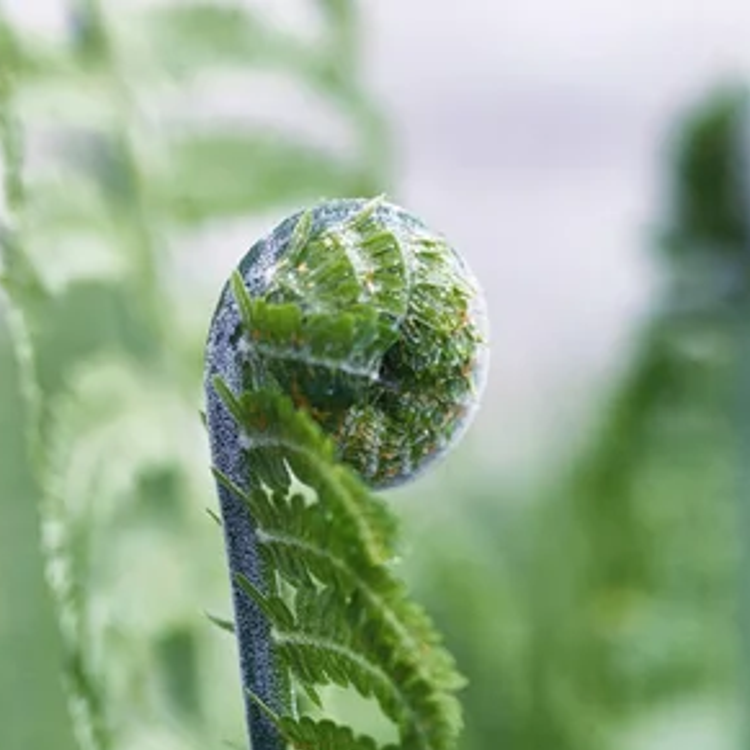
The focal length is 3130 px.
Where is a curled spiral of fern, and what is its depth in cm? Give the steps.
Pixel: (359, 333)
Opposite edges: (266, 238), (460, 436)
Span in the image = √((460 − 266)² + (436 − 238)²) = 277 px
Real span ≈ 3.0 cm
Depth = focal length × real span ÷ span in the image = 3130 × 3.0 ÷ 277 = 33.9 cm
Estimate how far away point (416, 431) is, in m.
0.344
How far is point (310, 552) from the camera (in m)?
0.326
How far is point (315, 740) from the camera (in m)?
0.337
